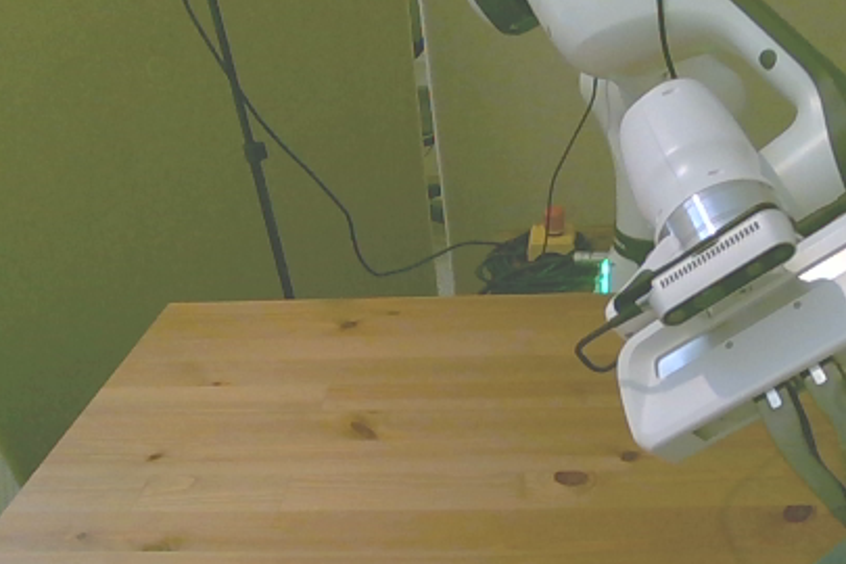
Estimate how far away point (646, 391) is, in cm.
50.1
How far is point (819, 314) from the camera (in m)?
0.451
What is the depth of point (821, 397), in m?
0.439
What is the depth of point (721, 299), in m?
0.479
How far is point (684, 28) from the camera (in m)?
0.635
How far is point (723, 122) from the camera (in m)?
0.544
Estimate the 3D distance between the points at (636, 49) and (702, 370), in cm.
29.2
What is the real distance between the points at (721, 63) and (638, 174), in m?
0.180
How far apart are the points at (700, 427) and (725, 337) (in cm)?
5.7
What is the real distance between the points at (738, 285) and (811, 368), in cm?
6.5
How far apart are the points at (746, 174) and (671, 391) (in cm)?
15.0
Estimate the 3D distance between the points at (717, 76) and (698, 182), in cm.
18.8
